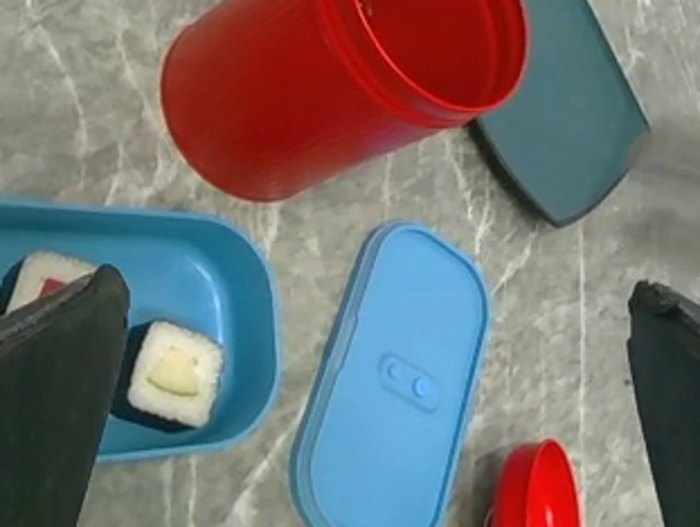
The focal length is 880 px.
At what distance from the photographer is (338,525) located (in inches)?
18.04

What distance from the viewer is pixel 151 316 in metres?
0.415

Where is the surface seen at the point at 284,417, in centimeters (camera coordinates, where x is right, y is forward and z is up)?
(-3.2, 45.7, -7.7)

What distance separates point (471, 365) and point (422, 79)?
18.6 centimetres

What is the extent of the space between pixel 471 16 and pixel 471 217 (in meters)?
0.180

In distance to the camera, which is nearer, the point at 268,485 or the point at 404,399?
the point at 268,485

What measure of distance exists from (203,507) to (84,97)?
200 millimetres

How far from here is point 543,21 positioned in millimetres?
638

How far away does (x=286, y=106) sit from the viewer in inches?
15.08

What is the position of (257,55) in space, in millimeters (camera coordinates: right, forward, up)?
(-40, 381, 91)

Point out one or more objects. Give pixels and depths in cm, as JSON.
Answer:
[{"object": "red cup", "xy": [345, 41], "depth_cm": 34.1}]

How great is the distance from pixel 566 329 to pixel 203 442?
0.982 ft

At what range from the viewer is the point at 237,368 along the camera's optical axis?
43.0cm

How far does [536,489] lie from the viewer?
0.492m

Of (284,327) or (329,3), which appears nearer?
(329,3)

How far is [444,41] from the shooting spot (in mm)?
427

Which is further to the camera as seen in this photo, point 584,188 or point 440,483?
point 584,188

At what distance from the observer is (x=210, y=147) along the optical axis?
1.418 feet
